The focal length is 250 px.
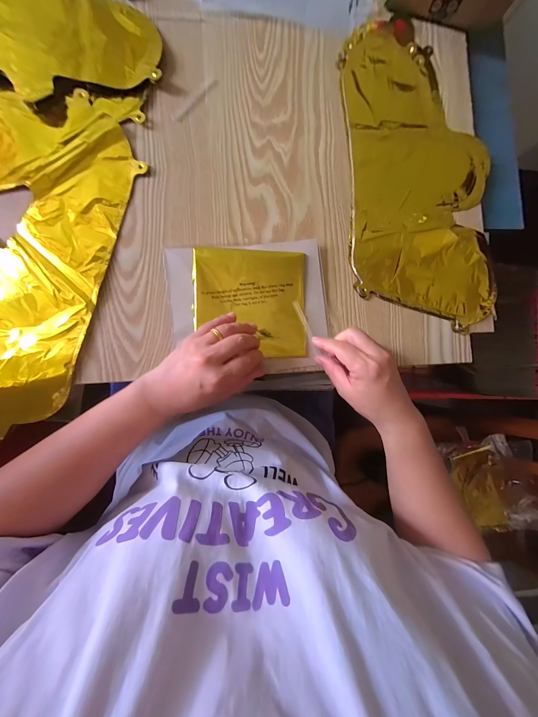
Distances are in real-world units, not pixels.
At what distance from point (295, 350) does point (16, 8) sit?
514 millimetres

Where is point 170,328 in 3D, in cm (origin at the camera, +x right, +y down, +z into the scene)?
(-12.0, -3.7, 30.4)

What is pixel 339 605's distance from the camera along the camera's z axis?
0.158 meters

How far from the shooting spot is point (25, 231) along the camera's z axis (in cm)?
28.6

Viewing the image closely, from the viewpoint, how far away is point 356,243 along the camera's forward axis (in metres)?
0.336

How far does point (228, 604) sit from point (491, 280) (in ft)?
1.617

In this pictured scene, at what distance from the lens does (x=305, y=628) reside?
15.0cm

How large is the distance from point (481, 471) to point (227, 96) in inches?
36.55

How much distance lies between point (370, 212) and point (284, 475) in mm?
367

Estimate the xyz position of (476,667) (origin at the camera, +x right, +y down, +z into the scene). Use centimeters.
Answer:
(13.4, 20.0, 16.1)

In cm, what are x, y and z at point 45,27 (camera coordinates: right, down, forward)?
(-26.5, -39.2, 29.5)

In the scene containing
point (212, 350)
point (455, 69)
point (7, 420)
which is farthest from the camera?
point (455, 69)

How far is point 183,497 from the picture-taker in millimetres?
198

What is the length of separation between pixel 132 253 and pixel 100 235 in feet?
0.130

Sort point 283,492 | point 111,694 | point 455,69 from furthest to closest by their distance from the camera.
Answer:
point 455,69 > point 283,492 > point 111,694

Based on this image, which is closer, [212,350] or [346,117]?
[212,350]

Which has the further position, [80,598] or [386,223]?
[386,223]

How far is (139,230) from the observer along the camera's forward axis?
30.6 cm

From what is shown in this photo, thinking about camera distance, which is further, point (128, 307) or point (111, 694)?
point (128, 307)

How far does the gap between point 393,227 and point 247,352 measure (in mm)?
272

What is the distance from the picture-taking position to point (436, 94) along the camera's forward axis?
0.376 meters

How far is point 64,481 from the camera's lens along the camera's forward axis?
0.228 meters

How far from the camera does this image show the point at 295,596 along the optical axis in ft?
0.533
